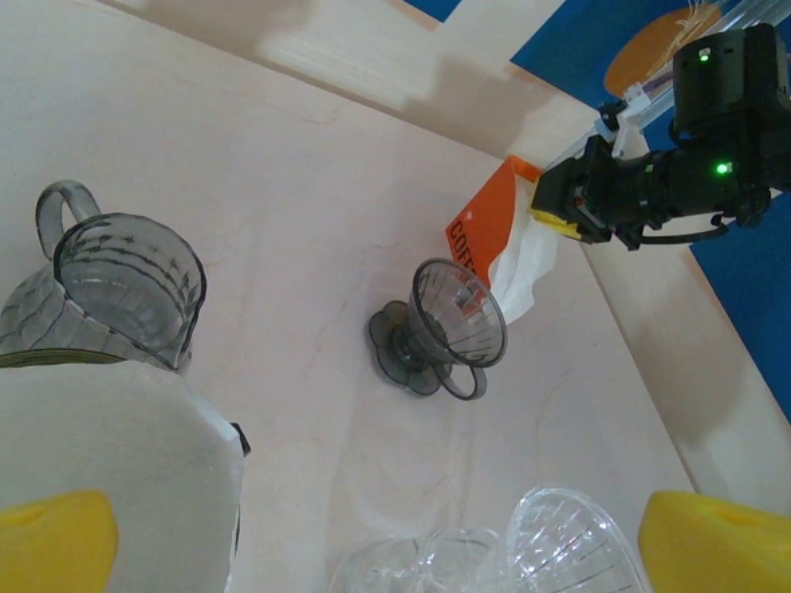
Input: Current distance from fingertips to the smoky cone @ <457, 315>?
Output: 41.0 cm.
Input: The white block @ <74, 470> is on the left or the right of the end effector?
Output: Left.
Input: Would the white block @ <74, 470> remain out ahead of the end effector after it moves 10 cm forward? Write 1 for yes and 0 for no.
Output: 0
